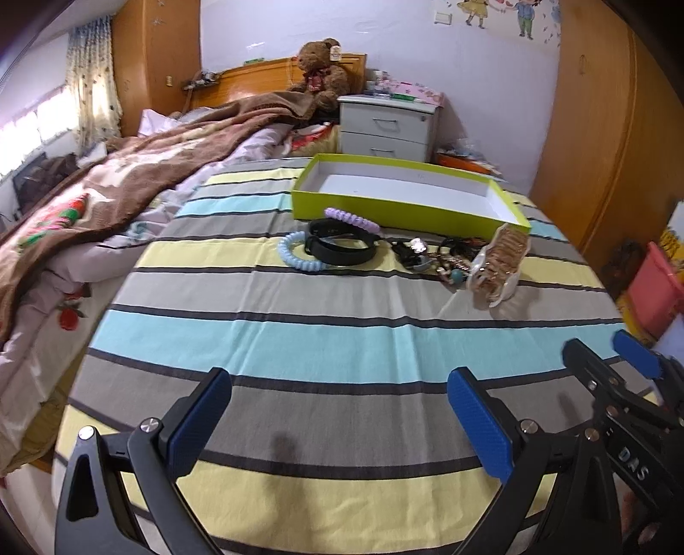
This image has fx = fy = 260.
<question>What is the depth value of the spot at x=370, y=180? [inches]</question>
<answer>14.0 in</answer>
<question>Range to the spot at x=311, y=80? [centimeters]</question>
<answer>96.7 cm</answer>
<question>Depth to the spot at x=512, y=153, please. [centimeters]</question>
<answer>106.5 cm</answer>
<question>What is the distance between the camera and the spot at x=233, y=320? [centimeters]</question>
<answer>18.1 cm</answer>
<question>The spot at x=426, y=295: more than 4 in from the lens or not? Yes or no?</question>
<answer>yes</answer>
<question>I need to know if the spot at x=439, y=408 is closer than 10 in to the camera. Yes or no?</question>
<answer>yes</answer>
